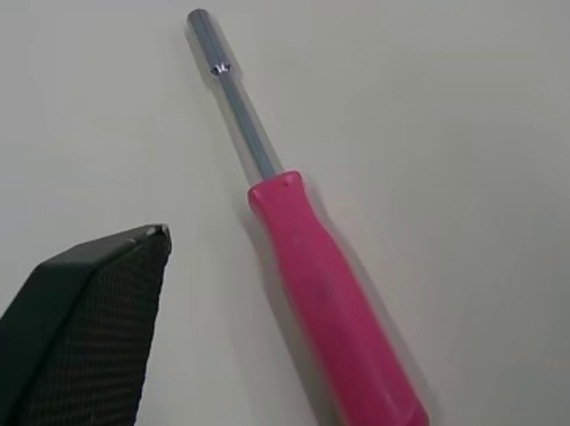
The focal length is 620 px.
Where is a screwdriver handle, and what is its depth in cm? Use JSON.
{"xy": [383, 414], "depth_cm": 14.6}
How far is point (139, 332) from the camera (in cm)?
9.0
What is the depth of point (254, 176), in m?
0.209
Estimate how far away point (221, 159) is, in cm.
21.4
